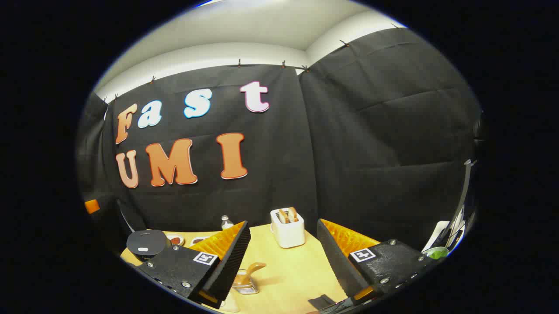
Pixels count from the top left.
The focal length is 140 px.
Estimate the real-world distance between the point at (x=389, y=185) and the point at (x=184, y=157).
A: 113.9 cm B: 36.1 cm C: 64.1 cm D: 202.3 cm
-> A
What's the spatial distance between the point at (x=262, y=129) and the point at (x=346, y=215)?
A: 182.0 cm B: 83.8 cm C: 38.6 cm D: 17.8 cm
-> B
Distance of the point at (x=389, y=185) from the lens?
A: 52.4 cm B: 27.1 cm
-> A
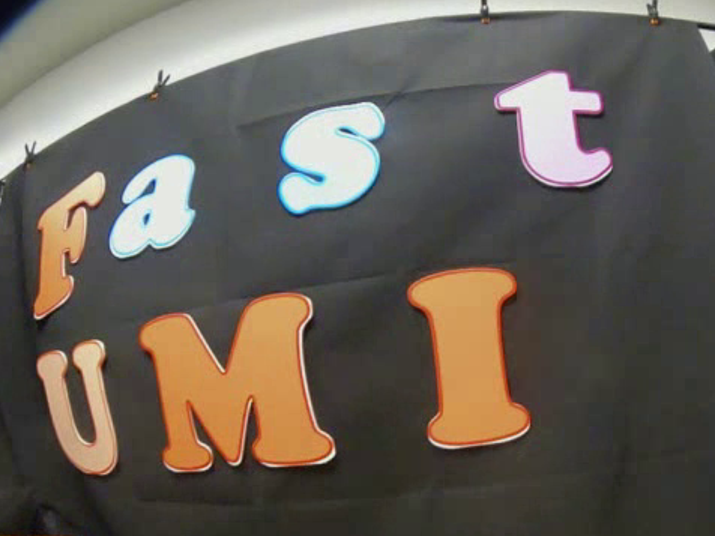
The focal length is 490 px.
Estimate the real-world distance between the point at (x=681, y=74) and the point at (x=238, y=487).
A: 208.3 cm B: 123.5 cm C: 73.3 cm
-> B
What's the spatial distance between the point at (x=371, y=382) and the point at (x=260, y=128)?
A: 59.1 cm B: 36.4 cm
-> A
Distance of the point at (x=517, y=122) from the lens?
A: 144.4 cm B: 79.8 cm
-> B
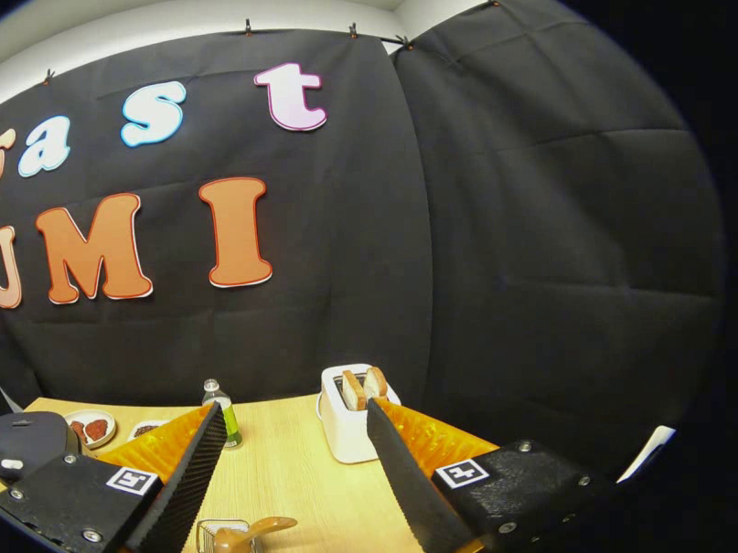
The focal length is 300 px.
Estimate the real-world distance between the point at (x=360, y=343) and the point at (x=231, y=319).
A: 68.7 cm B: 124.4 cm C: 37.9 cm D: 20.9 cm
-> C
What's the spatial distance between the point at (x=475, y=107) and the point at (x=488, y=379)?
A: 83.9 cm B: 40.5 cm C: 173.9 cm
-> A
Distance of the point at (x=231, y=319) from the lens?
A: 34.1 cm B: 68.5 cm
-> B
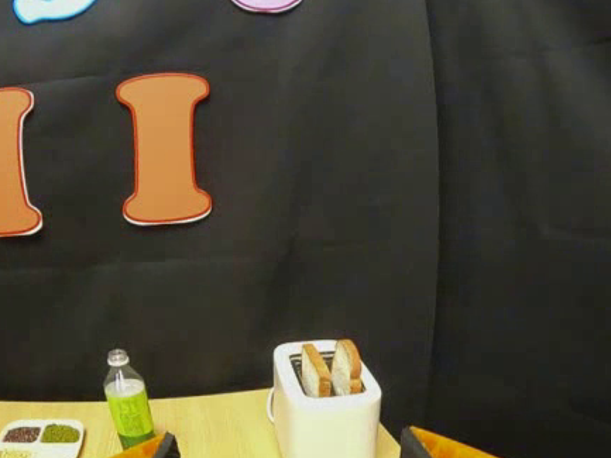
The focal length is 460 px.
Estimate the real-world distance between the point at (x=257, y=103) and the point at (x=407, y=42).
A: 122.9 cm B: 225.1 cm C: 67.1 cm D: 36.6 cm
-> D
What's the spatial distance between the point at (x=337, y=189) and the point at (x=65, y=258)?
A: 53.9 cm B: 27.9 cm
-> A
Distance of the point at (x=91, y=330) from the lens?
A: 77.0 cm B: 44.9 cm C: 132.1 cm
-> A
